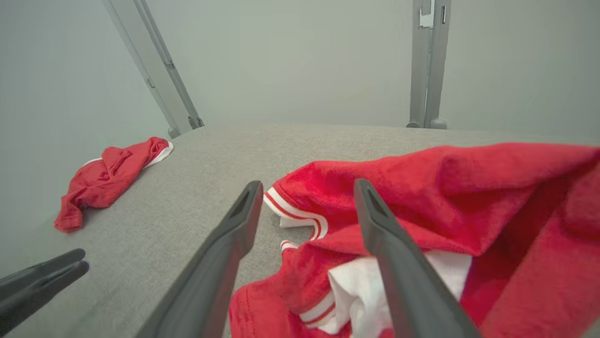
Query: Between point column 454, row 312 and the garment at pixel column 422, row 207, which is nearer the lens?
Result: Of the garment at pixel column 422, row 207 and point column 454, row 312, the lower depth value goes to point column 454, row 312.
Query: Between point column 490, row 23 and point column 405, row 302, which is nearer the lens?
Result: Of point column 405, row 302 and point column 490, row 23, the lower depth value goes to point column 405, row 302.
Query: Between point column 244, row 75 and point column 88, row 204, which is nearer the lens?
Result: Of point column 88, row 204 and point column 244, row 75, the lower depth value goes to point column 88, row 204.
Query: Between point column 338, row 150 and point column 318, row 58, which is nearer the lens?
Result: Of point column 318, row 58 and point column 338, row 150, the lower depth value goes to point column 338, row 150.
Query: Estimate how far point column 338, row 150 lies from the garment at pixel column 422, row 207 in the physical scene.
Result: A straight line from the garment at pixel column 422, row 207 to point column 338, row 150 would be 20.6 cm long.
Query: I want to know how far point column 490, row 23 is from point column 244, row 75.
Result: The distance from point column 490, row 23 to point column 244, row 75 is 70.2 cm.
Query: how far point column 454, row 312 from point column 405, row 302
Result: Between point column 454, row 312 and point column 405, row 302, the distance is 1.1 cm.
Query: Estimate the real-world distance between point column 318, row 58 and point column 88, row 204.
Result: Point column 88, row 204 lies at a distance from point column 318, row 58 of about 62.0 cm.
